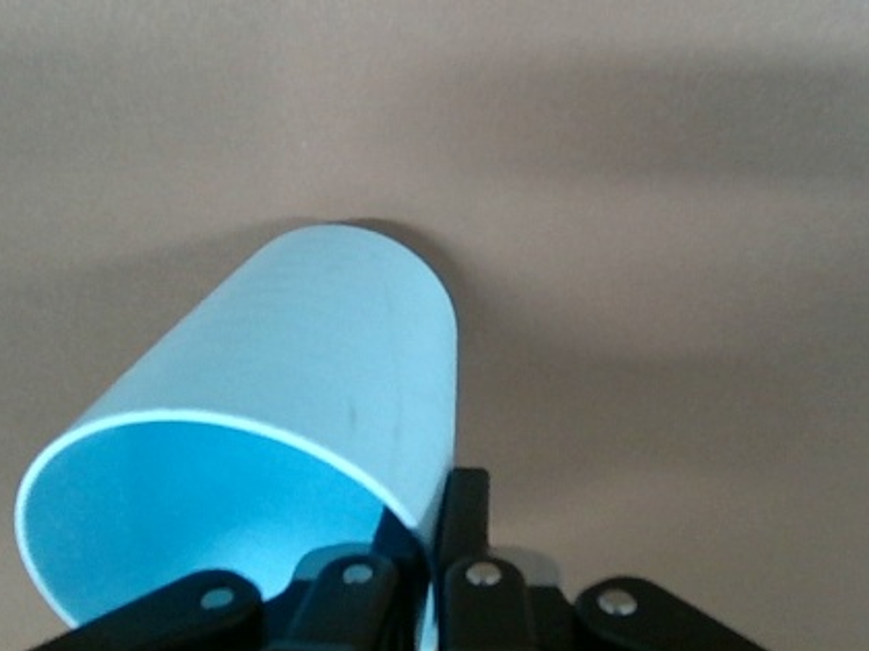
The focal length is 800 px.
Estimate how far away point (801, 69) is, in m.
0.20
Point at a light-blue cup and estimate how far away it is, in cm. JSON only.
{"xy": [288, 416], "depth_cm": 11.9}
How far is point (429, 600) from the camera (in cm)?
14.0
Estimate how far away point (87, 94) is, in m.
0.20
